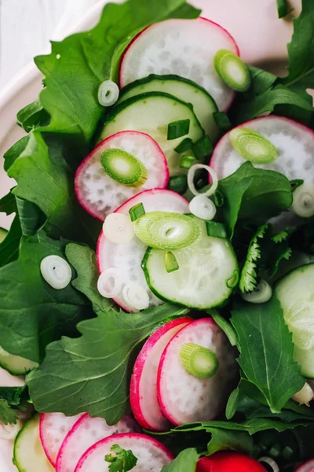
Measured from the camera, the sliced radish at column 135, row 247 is 34 cm away.
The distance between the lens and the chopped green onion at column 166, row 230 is 33 cm.
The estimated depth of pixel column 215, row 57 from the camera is 36 cm.
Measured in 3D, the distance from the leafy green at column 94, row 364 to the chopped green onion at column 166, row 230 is 6 cm.
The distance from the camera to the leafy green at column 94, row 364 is 33 cm.
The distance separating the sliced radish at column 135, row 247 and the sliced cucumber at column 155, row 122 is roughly 5 cm.
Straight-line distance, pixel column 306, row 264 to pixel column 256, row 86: 8 cm.
